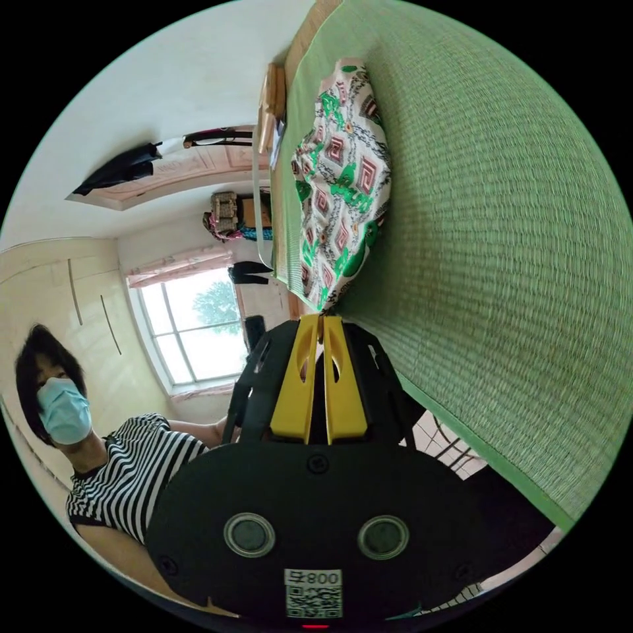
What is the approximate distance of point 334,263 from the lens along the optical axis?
0.28m

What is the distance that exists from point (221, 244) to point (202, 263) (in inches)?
16.92

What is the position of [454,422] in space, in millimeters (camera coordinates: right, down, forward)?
(114, 85, 116)

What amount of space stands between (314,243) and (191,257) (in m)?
2.96

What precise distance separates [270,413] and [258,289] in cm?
322.8

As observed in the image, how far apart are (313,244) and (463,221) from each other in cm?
26.6

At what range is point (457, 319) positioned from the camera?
0.374 ft

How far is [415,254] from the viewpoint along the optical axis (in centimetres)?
14.5

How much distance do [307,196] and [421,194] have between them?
0.28 metres

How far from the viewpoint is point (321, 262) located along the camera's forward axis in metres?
0.31

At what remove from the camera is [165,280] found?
7.828ft

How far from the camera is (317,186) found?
0.870ft

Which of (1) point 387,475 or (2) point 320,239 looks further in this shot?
(2) point 320,239

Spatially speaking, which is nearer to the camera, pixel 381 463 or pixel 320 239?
pixel 381 463

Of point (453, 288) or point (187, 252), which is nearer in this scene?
point (453, 288)

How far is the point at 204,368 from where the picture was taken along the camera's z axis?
3.41 metres

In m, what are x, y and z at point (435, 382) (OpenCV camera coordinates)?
(0.102, 0.052, 0.138)

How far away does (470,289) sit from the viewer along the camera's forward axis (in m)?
0.10

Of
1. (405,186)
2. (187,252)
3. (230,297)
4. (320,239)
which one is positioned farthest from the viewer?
(230,297)

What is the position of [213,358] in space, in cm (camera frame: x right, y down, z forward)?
(-215.6, 74.5, 340.2)

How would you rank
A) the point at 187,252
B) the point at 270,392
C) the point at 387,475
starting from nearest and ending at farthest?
the point at 387,475 → the point at 270,392 → the point at 187,252

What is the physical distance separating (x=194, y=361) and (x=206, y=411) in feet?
3.99

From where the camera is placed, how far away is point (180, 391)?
3182 millimetres
